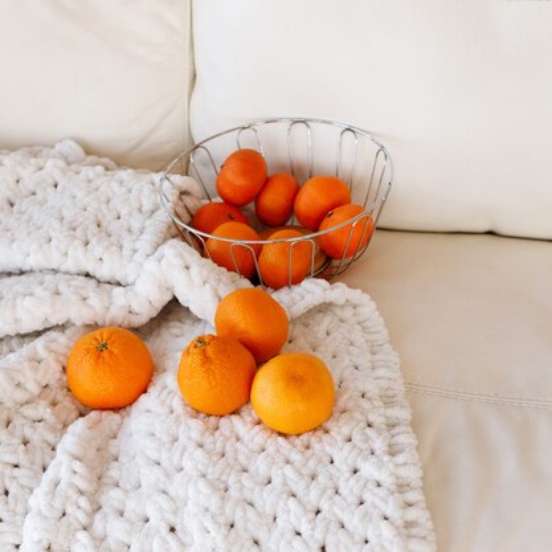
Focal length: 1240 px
- Determine the length of the wire basket near [301, 163]. Report lengths in cm.
- Taking its longest dimension, the wire basket near [301, 163] measures about 24 cm.
- The basket rim length? Report lengths in cm.
- In real life, the basket rim is about 23 cm long.
- Calculate the distance from the wire basket near [301, 163] to the basket rim near [289, 122]. Report lengths in cm.
- The estimated distance from the basket rim near [289, 122] to the wire basket near [301, 163] is 5 cm.
